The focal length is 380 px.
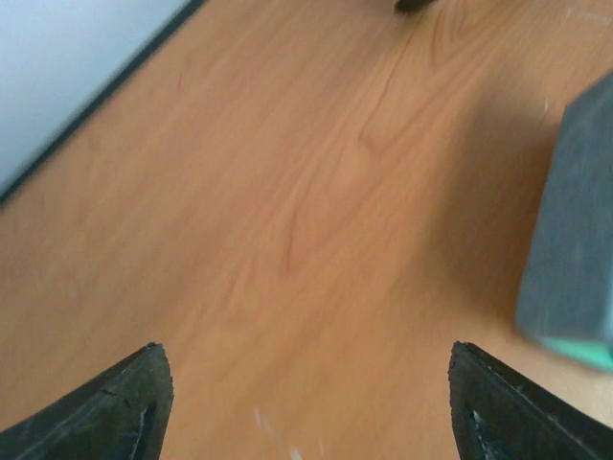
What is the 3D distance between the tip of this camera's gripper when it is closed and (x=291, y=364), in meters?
0.158

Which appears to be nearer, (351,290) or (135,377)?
(135,377)

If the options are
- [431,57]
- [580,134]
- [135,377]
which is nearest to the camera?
[135,377]

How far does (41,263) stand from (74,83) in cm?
15.0

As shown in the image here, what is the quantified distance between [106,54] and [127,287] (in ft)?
0.663

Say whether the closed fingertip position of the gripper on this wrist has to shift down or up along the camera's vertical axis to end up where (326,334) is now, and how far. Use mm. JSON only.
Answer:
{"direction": "down", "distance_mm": 33}

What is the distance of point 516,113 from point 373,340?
0.653 feet

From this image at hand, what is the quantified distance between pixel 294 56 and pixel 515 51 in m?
0.176

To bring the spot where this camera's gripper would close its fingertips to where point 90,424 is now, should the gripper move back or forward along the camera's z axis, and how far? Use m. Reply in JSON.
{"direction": "back", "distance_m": 0.031}

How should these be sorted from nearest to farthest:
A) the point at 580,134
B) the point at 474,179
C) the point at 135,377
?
the point at 135,377 < the point at 580,134 < the point at 474,179

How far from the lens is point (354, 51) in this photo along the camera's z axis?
305 mm

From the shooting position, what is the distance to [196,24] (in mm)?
326

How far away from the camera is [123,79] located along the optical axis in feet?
1.047

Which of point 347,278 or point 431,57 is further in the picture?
point 431,57

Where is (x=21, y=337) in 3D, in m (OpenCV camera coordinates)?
(-0.201, 0.076, 0.264)

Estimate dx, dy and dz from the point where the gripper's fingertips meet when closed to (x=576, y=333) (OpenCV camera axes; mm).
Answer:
(126, 13, 77)

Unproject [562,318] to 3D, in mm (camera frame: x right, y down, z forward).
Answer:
(129, 43, 184)

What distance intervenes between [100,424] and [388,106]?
27.7 centimetres

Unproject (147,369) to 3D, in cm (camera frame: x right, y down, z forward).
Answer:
(-3.5, 3.1, 8.5)

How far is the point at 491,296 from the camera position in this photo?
9.62 inches

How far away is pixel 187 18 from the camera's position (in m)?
0.329

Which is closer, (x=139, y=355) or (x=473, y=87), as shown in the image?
(x=139, y=355)

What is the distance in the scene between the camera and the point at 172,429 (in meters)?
0.239

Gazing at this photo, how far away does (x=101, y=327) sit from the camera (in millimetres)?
261

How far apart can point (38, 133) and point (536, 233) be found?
0.385 meters

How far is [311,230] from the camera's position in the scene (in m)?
0.267

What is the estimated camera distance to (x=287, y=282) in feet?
0.848
